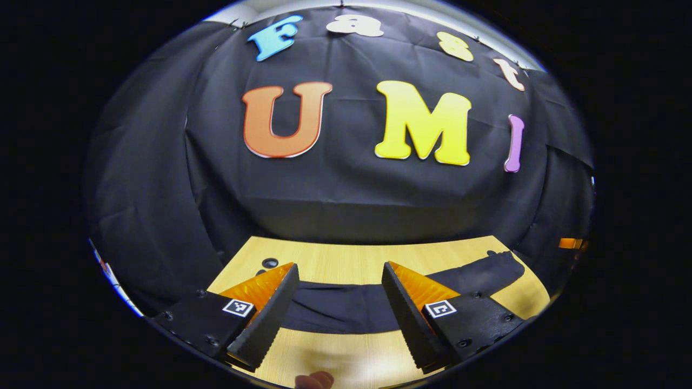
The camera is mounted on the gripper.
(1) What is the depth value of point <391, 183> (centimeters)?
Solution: Point <391, 183> sits about 52 centimeters away.
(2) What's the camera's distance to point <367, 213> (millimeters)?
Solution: It's roughly 550 millimeters from the lens.
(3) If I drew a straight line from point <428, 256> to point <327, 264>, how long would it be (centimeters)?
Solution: I'd say 35 centimeters.
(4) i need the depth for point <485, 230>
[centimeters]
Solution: Roughly 61 centimeters.
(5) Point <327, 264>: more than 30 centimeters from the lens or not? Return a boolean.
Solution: true
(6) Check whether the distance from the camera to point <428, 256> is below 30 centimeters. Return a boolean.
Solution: false
